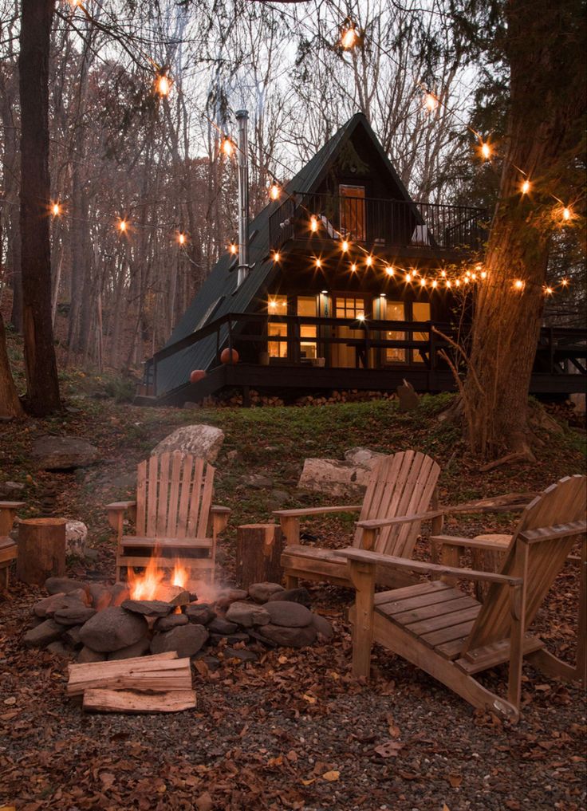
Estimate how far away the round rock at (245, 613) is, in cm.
361.9
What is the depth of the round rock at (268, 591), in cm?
409.4
